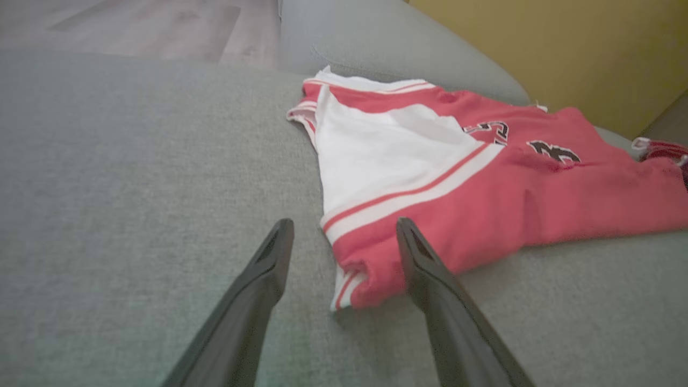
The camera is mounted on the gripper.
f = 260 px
distance camera to point (273,290) - 7.8 cm
point (299,42) z distance from camera - 56.4 cm
depth of point (296,95) - 23.7 cm
point (583,222) distance to camera - 17.3 cm
farther from camera (point (451,252) vs point (195,17)) - Point (195,17)
